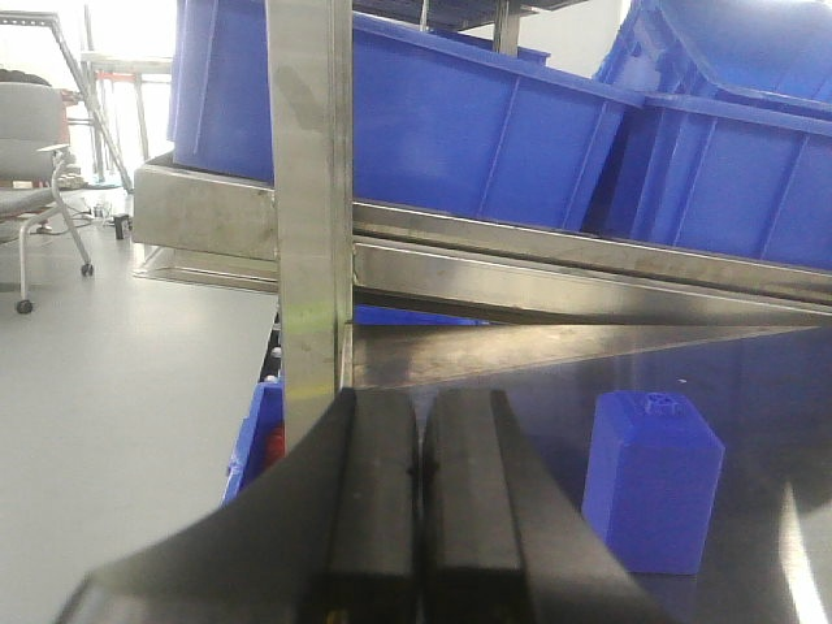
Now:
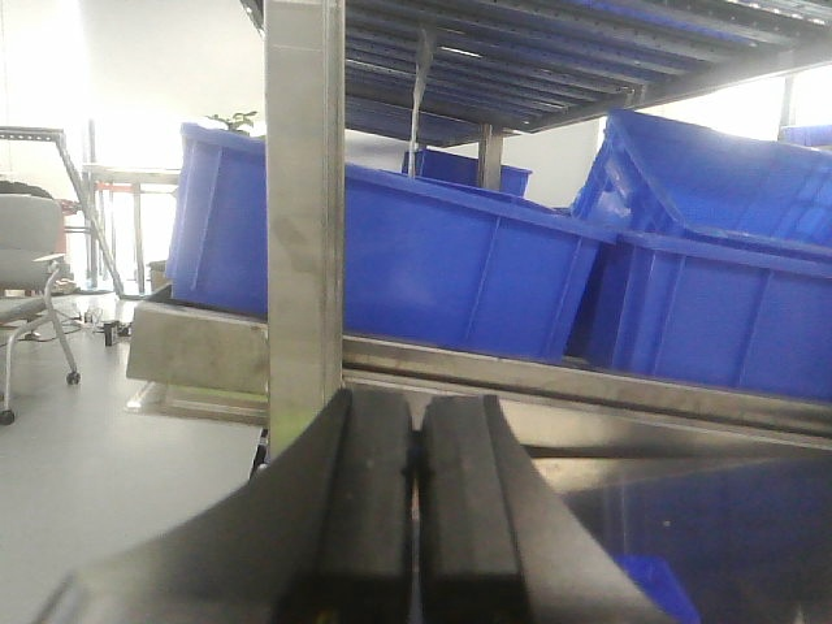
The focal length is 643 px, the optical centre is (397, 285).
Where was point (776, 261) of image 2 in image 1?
[813, 123]
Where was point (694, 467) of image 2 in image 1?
[711, 333]
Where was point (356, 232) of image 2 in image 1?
[366, 92]
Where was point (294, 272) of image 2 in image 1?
[300, 128]
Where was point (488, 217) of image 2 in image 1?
[507, 77]
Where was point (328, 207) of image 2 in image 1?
[334, 55]
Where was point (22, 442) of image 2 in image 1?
[42, 330]
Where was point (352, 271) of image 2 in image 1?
[362, 135]
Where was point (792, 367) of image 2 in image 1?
[819, 237]
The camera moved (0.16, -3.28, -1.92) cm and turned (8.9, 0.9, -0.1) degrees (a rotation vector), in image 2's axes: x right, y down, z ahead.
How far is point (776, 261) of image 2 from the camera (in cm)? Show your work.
In image 1: (813, 123)
Lens distortion: small
With the camera's turn undone = (813, 123) rotated by (-8.9, -0.9, 0.1) degrees = (788, 228)
Parallax in y = 228 - 261 = -33 px
Pixels from centre = 228 - 285 = -57 px
Depth = (focal length × move down - pixels from centre × move ahead) / parallax = (643 × (-3.28) - (-57) × (-1.92)) / (-33) = (-2109.04 - 109.44) / (-33) = -2218.48 / (-33) = 67.2 cm
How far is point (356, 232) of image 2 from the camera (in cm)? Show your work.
In image 1: (366, 92)
Lens distortion: small
With the camera's turn undone = (366, 92) rotated by (-8.9, -0.9, 0.1) degrees = (357, 197)
Parallax in y = 197 - 232 = -35 px
Pixels from centre = 197 - 285 = -88 px
Depth = (focal length × move down - pixels from centre × move ahead) / parallax = (643 × (-3.28) - (-88) × (-1.92)) / (-35) = (-2109.04 - 168.96) / (-35) = -2278 / (-35) = 65.1 cm
